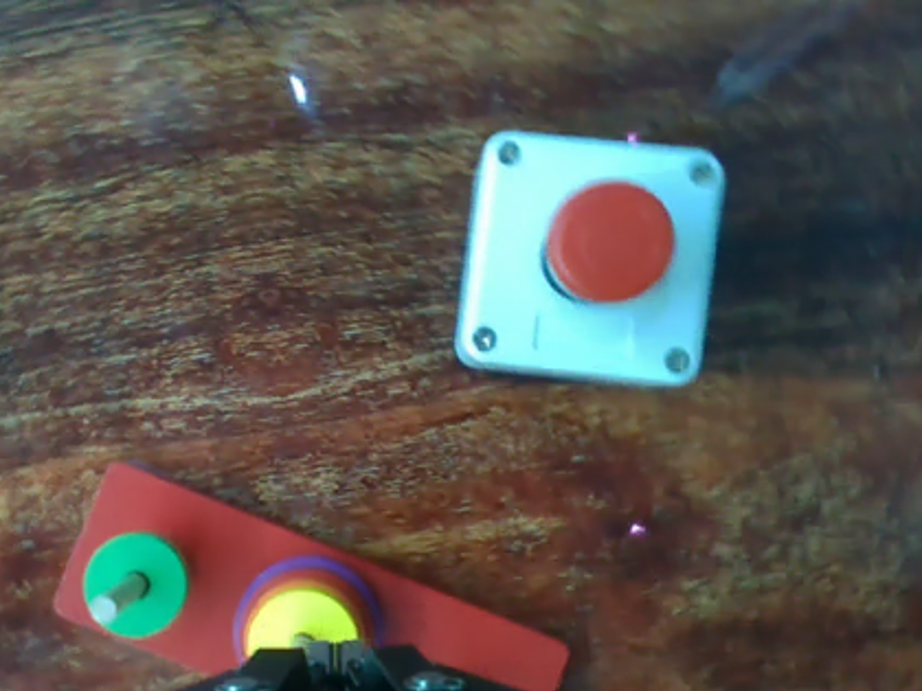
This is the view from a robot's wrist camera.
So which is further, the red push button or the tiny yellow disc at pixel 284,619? the tiny yellow disc
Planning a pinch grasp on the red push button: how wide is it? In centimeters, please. 3.4cm
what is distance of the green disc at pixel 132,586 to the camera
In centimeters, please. 31.2cm
